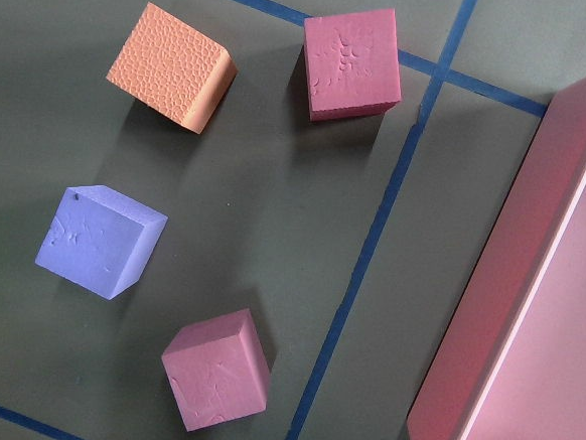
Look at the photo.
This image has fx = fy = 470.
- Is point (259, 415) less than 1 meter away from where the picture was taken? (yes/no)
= yes
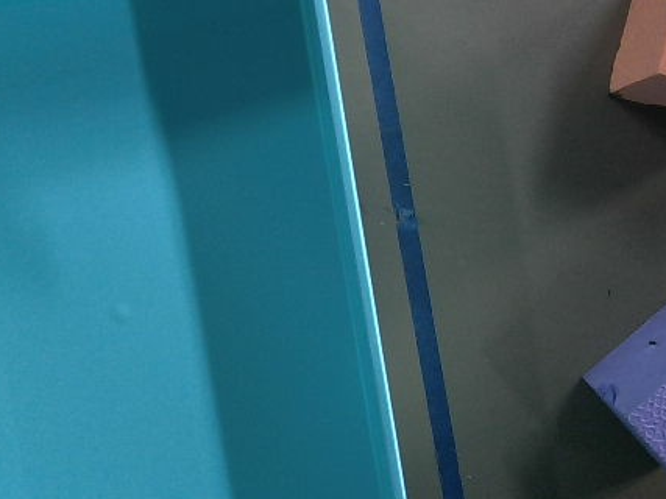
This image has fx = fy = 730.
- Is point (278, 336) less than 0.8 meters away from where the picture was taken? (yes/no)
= yes
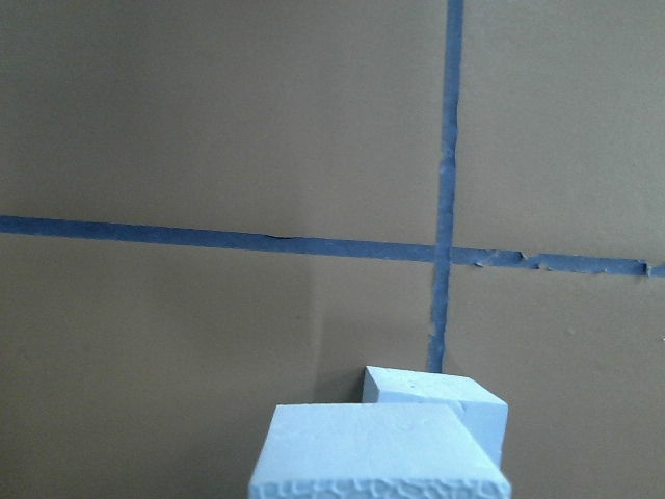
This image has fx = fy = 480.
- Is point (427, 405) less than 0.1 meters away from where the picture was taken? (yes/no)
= no
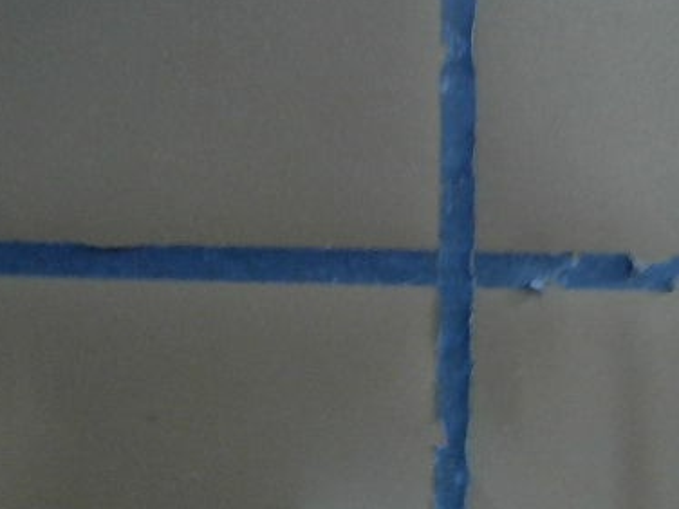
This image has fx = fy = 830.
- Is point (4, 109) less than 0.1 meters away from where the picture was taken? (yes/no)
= no
